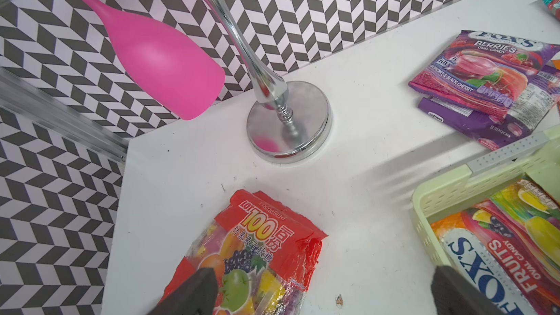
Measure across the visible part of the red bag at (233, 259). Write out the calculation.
True size ≈ 15.8 cm
Edges: (197, 237), (302, 302)
Size in pixels = √((302 - 197)² + (302 - 237)²) = 123 px
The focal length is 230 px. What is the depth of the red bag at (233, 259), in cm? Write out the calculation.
Depth = focal length · true size / size in pixels = 230 · 15.8 / 123 = 29.5 cm
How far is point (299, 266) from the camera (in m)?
0.263
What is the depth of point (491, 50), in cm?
35.1
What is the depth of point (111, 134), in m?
0.459
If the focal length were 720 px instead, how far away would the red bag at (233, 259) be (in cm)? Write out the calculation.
Depth = focal length · true size / size in pixels = 720 · 15.8 / 123 = 92.5 cm
